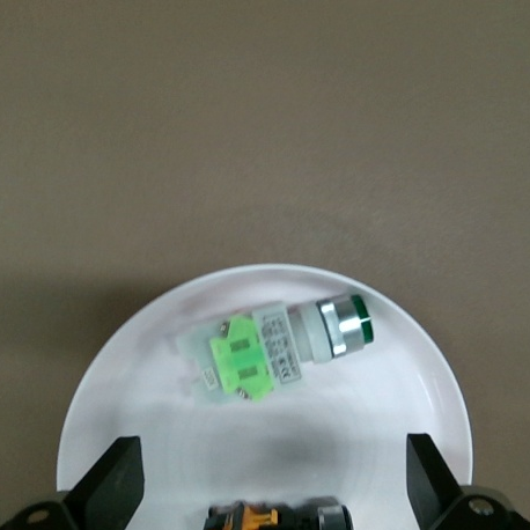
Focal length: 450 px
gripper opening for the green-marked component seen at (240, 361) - 0.8 in.
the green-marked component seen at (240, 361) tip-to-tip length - 1.4 in.
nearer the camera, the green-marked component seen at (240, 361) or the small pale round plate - The green-marked component.
